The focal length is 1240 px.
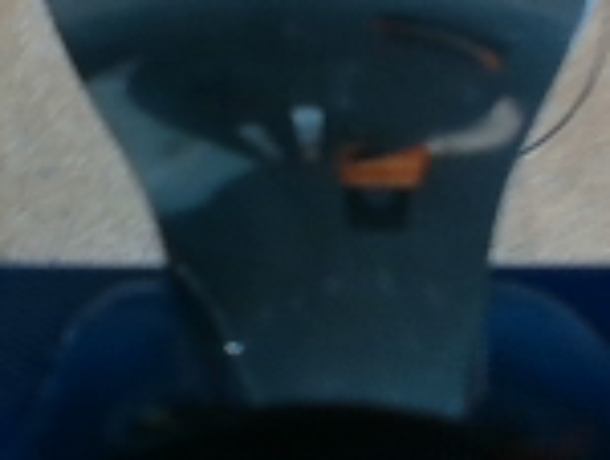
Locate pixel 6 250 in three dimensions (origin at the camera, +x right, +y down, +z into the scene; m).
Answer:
(-0.083, 0.006, 0.341)

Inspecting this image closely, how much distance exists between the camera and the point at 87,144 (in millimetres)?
351

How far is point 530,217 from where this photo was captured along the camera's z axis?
394 millimetres

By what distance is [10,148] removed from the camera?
13.55 inches

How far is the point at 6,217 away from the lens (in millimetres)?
343

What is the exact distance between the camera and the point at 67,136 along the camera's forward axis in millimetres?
350

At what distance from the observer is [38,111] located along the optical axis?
1.140 ft

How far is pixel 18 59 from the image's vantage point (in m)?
0.346

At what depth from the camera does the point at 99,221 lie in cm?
35.1

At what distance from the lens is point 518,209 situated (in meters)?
0.393
